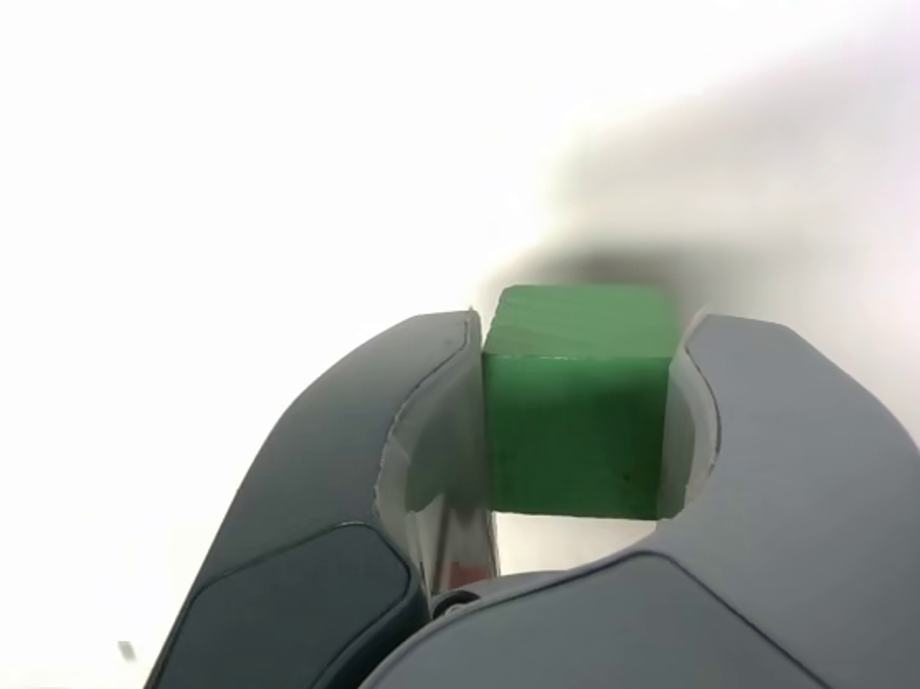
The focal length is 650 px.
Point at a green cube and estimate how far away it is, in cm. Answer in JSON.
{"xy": [575, 356], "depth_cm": 11.5}
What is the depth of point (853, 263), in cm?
22.3
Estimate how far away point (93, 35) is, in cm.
20.9
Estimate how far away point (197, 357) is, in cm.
25.5
